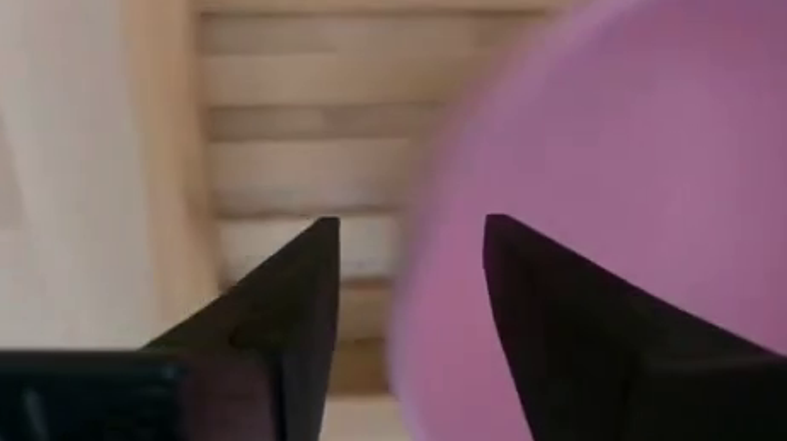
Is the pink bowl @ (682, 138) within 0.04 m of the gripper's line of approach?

No

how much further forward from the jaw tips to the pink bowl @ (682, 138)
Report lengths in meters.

0.08 m

